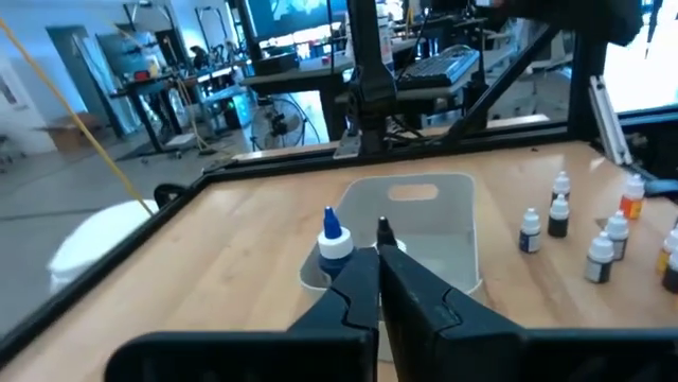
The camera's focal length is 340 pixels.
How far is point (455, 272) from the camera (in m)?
0.363
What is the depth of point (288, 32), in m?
1.223
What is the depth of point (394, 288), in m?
0.083
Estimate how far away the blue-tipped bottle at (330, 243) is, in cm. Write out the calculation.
Real span ≈ 2.8 cm
Edges: (318, 243), (352, 243)
Span in pixels = 352 - 318 = 34 px
Distance = focal length * real span / span in pixels = 340 * 2.8 / 34 = 28.0 cm
